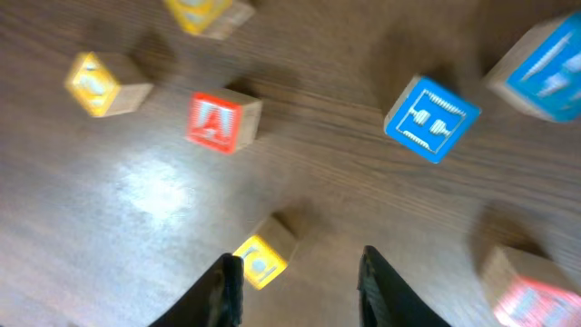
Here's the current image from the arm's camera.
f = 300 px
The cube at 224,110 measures 4.1 centimeters across.
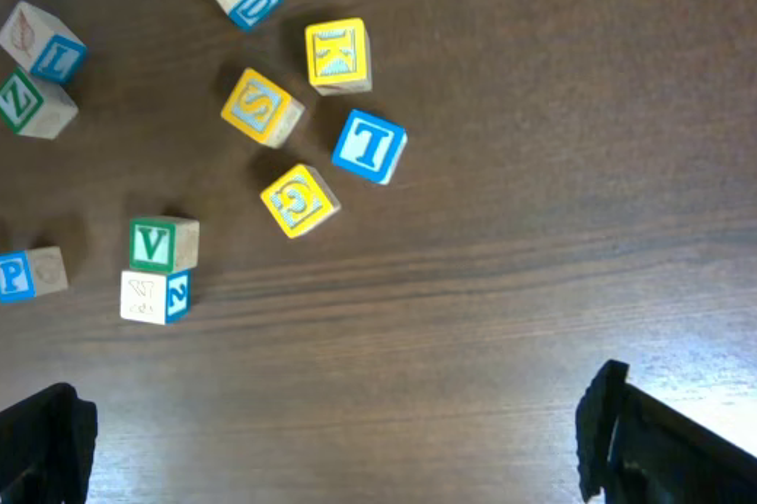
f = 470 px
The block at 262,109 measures 3.9 centimeters across.
